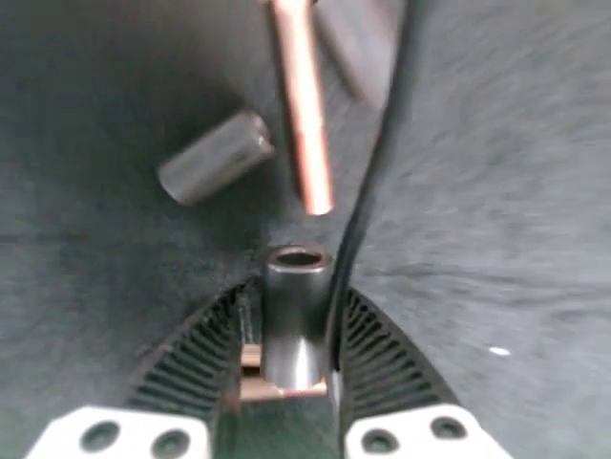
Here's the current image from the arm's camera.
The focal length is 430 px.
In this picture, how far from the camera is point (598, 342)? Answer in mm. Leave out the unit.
168
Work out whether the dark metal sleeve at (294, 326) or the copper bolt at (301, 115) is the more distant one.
copper bolt
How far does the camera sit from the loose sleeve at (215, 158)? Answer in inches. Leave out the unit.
6.1
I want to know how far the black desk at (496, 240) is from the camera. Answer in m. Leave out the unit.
0.162
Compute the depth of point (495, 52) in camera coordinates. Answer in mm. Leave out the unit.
145
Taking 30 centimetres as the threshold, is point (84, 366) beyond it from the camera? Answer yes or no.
no
